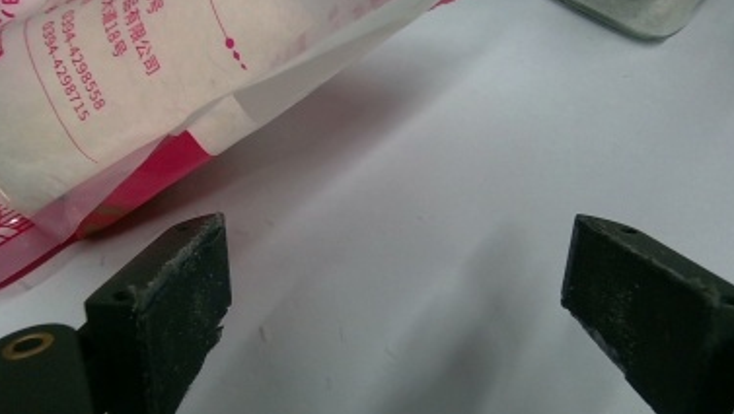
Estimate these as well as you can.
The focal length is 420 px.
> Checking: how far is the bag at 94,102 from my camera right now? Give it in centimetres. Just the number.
9
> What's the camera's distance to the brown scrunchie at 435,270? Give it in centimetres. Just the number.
Not found.
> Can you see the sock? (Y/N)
N.
